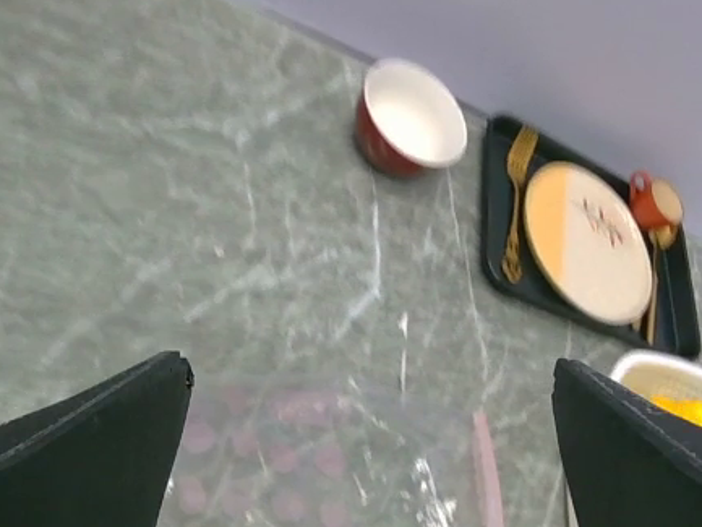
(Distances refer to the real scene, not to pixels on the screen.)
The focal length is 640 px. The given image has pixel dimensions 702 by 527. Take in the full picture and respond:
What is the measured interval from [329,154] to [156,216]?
0.613 feet

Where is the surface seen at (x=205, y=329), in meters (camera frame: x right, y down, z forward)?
(-0.111, 0.051, 0.491)

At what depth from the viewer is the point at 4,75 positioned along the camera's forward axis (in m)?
0.500

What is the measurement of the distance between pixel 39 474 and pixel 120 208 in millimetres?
436

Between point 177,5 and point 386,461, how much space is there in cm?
45.4

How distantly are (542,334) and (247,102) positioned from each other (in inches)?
14.90

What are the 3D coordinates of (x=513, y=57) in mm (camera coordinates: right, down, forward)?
(178, -224, 692)

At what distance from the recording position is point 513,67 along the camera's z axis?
70.3 cm

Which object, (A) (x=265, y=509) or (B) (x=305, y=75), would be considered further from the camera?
(B) (x=305, y=75)

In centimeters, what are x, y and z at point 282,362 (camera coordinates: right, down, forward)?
(-5.4, 7.9, 50.9)

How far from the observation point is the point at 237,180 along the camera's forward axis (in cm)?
56.1

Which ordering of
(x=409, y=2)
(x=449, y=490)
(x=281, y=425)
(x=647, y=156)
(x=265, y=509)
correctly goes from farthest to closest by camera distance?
(x=647, y=156)
(x=409, y=2)
(x=449, y=490)
(x=281, y=425)
(x=265, y=509)

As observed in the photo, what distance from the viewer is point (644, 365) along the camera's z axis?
1.952 ft

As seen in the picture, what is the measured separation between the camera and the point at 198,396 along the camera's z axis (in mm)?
467

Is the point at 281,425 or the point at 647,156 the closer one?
the point at 281,425

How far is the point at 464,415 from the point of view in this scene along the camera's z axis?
0.570m

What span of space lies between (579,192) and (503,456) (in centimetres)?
37.2

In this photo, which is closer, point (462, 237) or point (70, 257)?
point (70, 257)

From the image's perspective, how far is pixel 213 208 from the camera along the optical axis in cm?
53.8

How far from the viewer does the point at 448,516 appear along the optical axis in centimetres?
52.0

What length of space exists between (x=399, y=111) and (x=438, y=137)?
0.153 feet

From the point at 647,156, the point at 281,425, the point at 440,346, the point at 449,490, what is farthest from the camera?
the point at 647,156

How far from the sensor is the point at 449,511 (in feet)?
1.716
